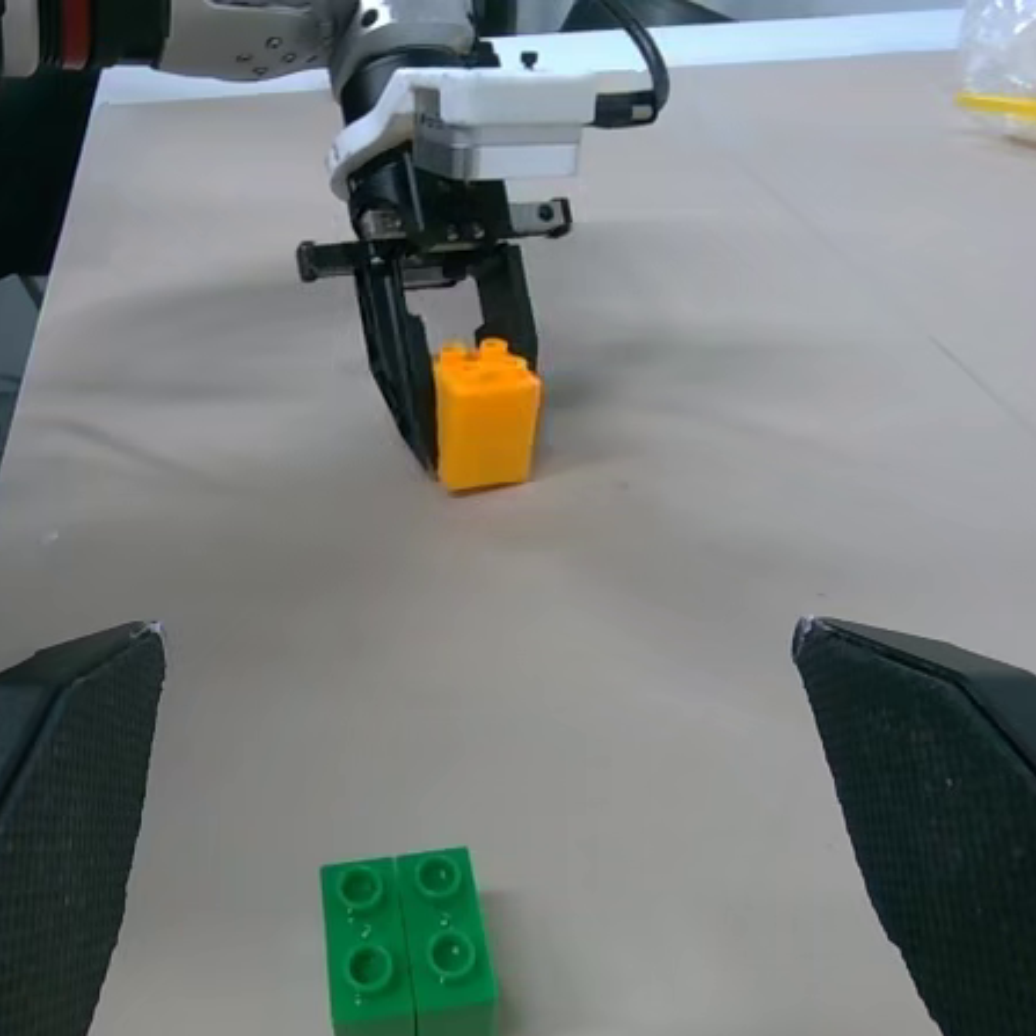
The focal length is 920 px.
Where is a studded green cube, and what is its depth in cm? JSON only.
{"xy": [413, 986], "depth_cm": 16.4}
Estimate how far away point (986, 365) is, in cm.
36.2
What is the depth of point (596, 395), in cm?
35.2
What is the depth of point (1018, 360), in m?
0.363
